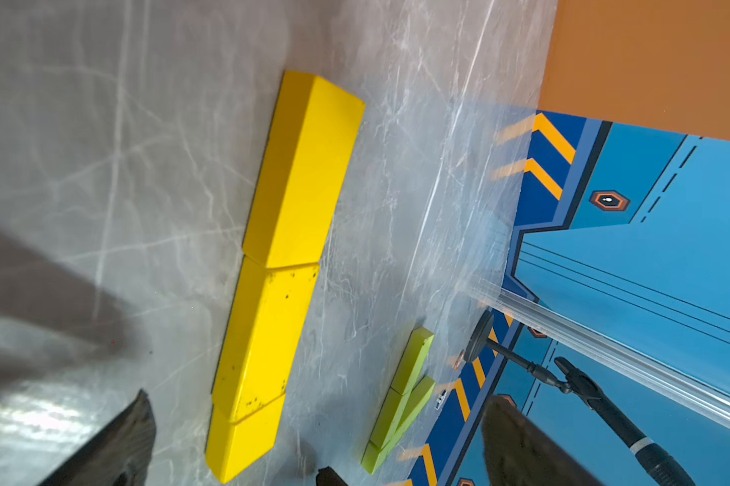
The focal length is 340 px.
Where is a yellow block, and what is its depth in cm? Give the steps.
Pixel: (317, 118)
Edge pixels: (274, 267), (327, 81)
Size in the image = √((327 − 274)² + (267 − 81)²) = 193 px
Physical size ≈ 5.9 cm
Depth = focal length × physical size ÷ size in the image = 340 × 5.9 ÷ 193 = 10.4 cm
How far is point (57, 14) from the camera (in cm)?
6.4
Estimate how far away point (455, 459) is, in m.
0.764
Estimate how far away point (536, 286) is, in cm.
76.8
